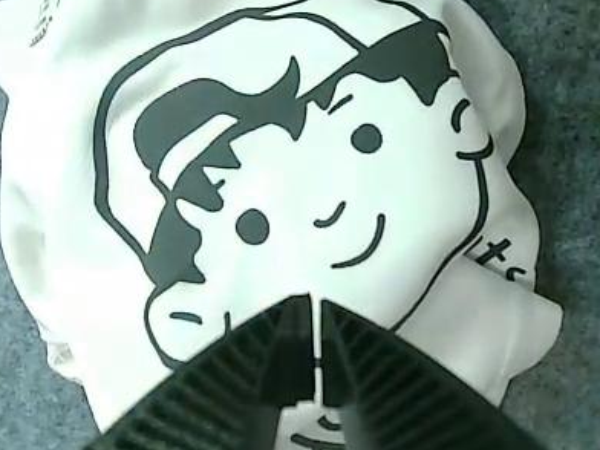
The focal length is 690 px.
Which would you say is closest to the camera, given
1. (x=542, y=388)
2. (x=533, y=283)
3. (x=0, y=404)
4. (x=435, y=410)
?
(x=435, y=410)

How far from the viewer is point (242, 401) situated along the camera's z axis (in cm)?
10.2

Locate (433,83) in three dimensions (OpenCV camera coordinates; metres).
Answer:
(0.039, -0.041, 0.198)

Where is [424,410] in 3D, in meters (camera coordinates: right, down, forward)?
(0.018, 0.027, 0.099)

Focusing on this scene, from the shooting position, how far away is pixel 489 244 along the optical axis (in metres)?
0.221

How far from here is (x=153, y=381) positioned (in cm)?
21.2

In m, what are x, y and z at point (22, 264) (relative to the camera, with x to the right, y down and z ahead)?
(-0.104, 0.014, 0.270)

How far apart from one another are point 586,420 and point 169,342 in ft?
0.486

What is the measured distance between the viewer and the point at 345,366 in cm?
11.2

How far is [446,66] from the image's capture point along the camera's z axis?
19.8 centimetres

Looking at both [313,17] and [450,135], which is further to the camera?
[313,17]

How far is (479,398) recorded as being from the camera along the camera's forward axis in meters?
0.100

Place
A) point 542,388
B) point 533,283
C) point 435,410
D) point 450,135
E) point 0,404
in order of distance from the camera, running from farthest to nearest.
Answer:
point 0,404, point 542,388, point 533,283, point 450,135, point 435,410

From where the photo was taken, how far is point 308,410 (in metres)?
0.211

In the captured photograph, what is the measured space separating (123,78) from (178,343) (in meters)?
0.091

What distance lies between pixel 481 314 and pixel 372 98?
0.244 ft

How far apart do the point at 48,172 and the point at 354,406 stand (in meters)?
0.166

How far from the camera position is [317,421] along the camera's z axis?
0.688 feet

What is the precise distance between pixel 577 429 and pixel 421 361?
162mm

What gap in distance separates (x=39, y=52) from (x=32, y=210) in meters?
0.055

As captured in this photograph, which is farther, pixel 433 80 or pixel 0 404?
pixel 0 404

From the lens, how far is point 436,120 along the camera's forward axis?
0.637 feet
